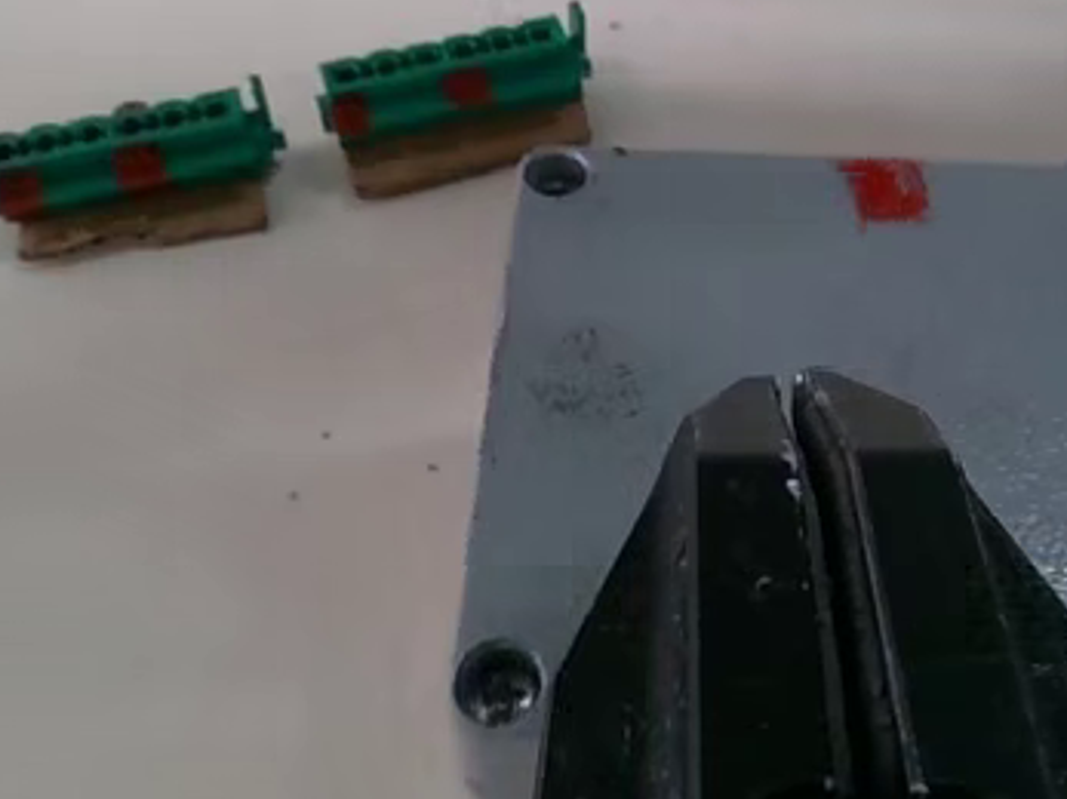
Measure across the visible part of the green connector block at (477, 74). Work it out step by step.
Actual size ~ 4.9 cm
Edges: (319, 112), (586, 49)
Size in the image = sqrt((586 - 319)**2 + (112 - 49)**2) = 274 px
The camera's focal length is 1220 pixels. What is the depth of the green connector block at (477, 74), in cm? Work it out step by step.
Distance from the camera = focal length * actual size / size in the image = 1220 * 4.9 / 274 = 21.8 cm
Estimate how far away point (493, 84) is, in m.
0.220
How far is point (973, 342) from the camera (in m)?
0.131
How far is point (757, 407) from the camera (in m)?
0.094
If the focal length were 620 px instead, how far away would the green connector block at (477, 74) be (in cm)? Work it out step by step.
Distance from the camera = focal length * actual size / size in the image = 620 * 4.9 / 274 = 11.1 cm
